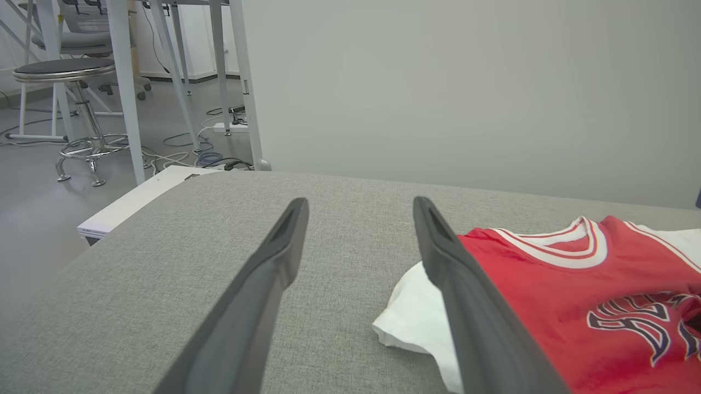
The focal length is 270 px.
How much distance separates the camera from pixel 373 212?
1.167 ft

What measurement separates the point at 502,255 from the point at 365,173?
0.468 meters

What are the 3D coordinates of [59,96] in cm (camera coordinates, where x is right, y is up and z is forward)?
(-143.4, 45.4, 124.2)

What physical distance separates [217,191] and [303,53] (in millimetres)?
368

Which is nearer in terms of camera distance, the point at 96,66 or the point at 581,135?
the point at 581,135

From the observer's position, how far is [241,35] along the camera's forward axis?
0.590 m

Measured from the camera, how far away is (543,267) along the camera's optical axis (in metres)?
0.268

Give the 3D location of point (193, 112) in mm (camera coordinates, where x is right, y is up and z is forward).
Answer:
(-1181, 569, 1991)

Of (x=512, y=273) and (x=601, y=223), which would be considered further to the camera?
(x=601, y=223)

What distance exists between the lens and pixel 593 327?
0.695ft

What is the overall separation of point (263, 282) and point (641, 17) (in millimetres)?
743

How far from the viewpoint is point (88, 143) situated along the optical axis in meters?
1.160

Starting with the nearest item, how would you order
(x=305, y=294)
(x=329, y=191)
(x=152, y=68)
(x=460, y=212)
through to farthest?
(x=305, y=294), (x=460, y=212), (x=329, y=191), (x=152, y=68)

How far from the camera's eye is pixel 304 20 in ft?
1.814

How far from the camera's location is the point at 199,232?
320 millimetres

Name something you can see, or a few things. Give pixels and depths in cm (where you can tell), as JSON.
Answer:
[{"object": "chrome stool", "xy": [62, 68], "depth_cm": 88.2}, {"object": "plain pale wall", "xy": [465, 81], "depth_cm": 55.7}, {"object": "grey floor", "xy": [33, 219]}]

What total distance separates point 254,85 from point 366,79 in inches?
10.85

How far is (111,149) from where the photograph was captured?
114.9cm
